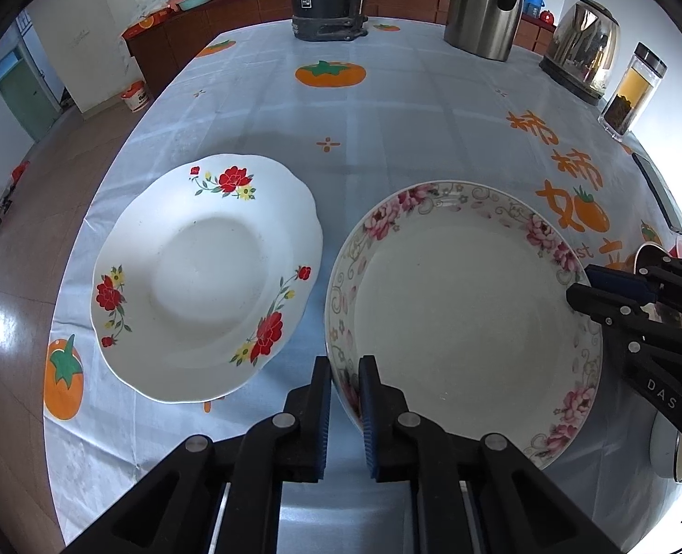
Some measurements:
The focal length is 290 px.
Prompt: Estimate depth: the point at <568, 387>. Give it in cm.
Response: Approx. 12.3 centimeters

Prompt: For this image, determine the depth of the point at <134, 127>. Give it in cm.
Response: Approx. 174.4 centimeters

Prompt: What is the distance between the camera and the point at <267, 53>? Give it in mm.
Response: Approx. 348 millimeters

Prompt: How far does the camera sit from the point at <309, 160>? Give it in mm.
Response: Approx. 227 millimeters

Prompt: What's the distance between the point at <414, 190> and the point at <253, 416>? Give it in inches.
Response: Approx. 6.4 inches

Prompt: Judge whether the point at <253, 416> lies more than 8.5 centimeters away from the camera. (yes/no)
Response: Yes

